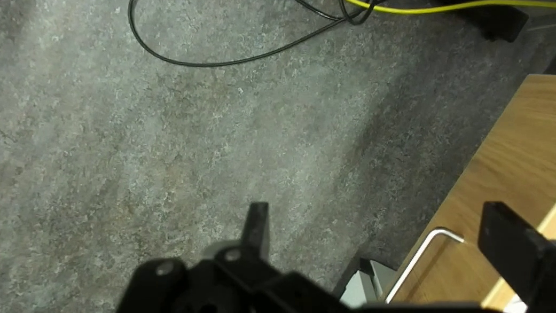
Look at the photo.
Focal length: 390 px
Operator: Of the handle at x=413, y=262 and the surface at x=149, y=177, which one is farther from the camera?
Robot: surface at x=149, y=177
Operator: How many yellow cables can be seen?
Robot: Just one
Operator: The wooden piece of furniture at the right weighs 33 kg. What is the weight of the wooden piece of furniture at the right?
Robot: The wooden piece of furniture weighs 33 kg.
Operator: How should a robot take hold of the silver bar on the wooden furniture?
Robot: It should close its fingers around the middle of the bar and pull gently and steadily.
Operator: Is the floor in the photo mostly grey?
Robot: Yes, the floor is mostly a mottled grey.
Operator: What's the camera depth reading for the surface at x=91, y=305? I need it in inches. A rough figure will do. Digits only.
Robot: 55
